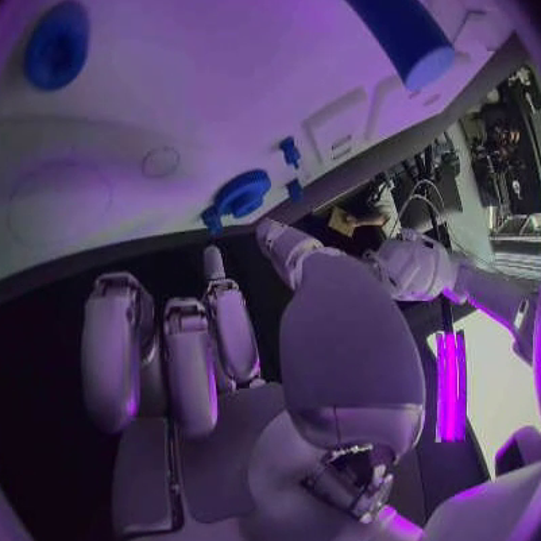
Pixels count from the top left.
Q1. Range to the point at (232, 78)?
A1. 2.4 in.

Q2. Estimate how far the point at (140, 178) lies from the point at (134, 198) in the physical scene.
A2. 0.8 in.

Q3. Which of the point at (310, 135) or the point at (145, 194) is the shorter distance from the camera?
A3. The point at (145, 194).

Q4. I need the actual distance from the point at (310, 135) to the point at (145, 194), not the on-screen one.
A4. 5.3 in.

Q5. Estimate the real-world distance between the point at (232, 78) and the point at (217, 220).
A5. 5.5 in.

